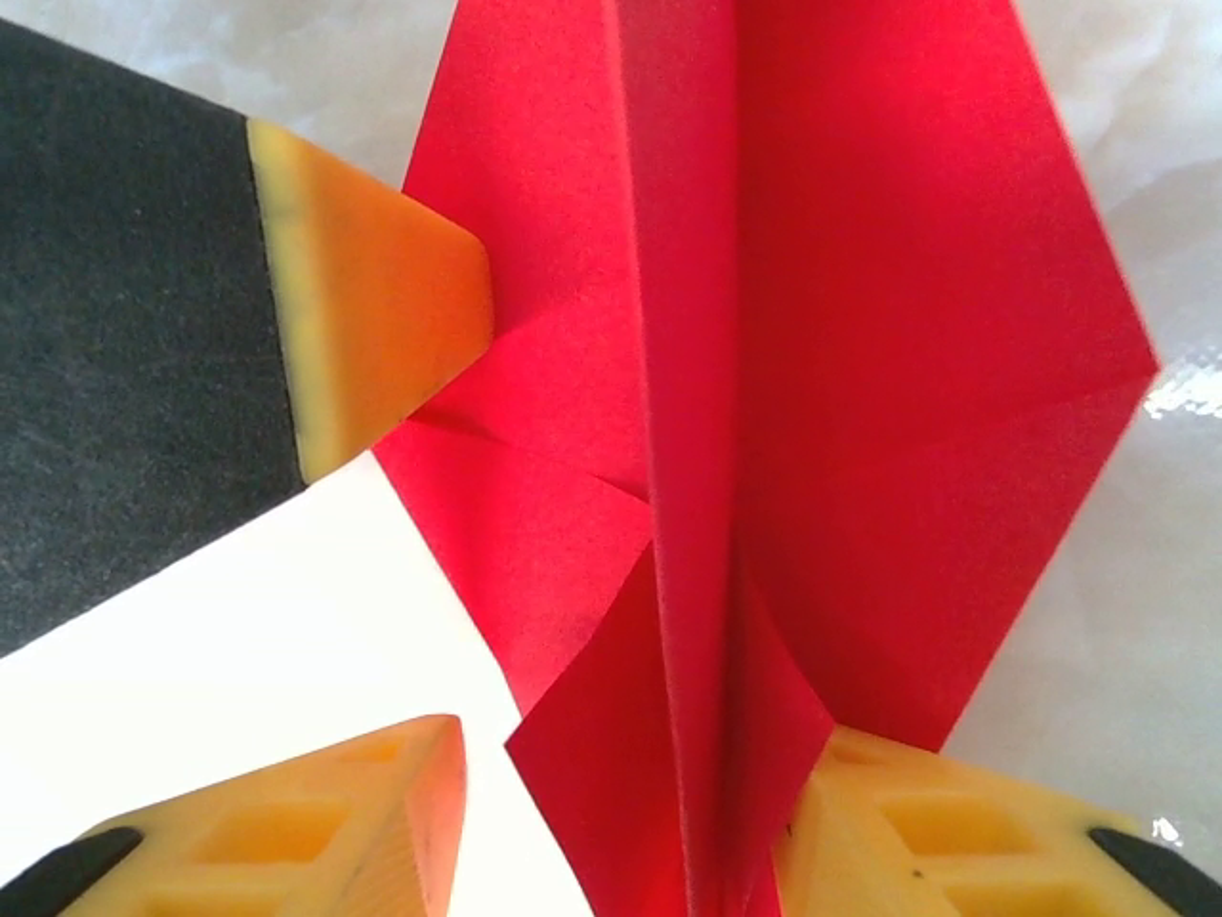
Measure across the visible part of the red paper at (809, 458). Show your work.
Real span: about 10.1 cm
Endpoints: (382, 458), (1104, 458)
Span in the image = 1104 - 382 = 722 px
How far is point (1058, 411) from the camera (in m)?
0.09
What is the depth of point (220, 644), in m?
0.15
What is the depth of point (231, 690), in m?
0.15
